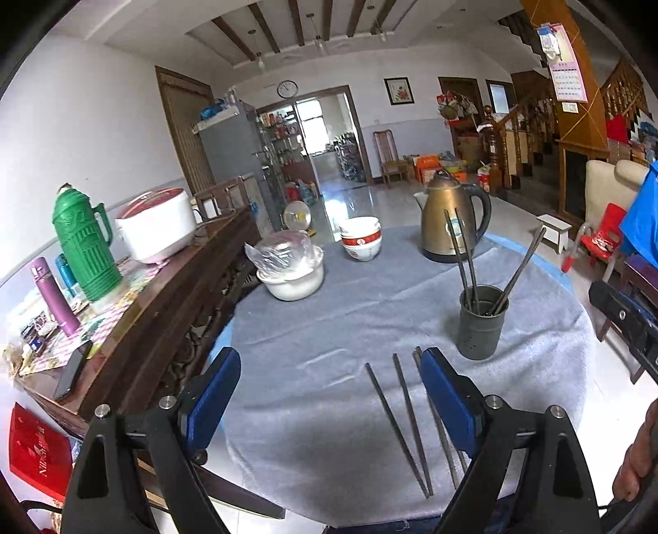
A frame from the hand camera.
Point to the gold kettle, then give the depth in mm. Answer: <436, 213>, 566 mm
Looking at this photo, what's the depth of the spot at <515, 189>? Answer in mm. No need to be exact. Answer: 2328 mm
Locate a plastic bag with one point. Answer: <289, 269>
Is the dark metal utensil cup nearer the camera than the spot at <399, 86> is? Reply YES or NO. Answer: YES
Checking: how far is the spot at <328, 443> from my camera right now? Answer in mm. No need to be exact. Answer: 300 mm
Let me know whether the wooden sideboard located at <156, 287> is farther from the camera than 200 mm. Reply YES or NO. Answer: YES
